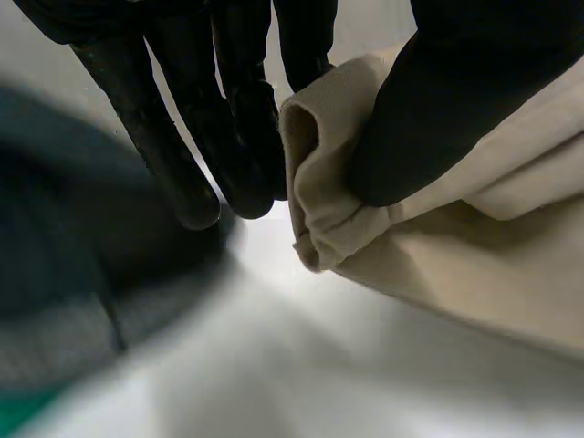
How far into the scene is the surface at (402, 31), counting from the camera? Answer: ~0.909 m
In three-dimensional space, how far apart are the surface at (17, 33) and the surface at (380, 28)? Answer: ~0.736 m
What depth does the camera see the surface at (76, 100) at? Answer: ~0.601 m
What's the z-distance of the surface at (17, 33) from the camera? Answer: ~0.539 m
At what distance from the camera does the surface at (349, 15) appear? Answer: ~0.817 m
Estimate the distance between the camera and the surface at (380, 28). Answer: ~0.871 m
